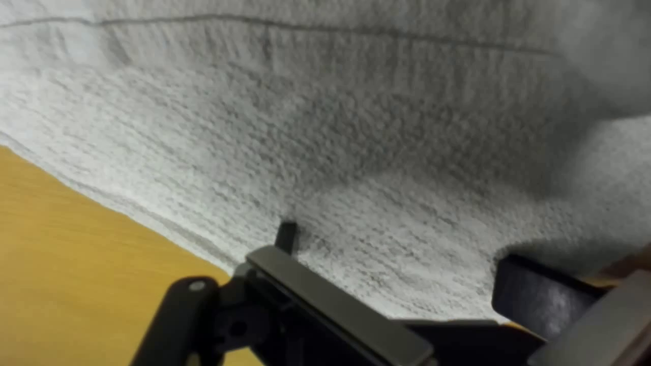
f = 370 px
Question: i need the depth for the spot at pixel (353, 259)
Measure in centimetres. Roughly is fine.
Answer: It's 16 cm away.

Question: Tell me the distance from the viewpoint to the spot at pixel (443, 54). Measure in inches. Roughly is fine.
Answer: The camera is 4 in from the spot at pixel (443, 54).

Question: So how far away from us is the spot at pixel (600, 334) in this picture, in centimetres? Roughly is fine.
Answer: Roughly 8 cm.

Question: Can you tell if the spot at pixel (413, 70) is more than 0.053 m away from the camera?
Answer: yes

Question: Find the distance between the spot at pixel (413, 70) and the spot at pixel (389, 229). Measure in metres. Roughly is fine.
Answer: About 0.06 m apart.

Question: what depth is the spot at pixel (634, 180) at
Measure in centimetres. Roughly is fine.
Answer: The spot at pixel (634, 180) sits about 10 cm away.

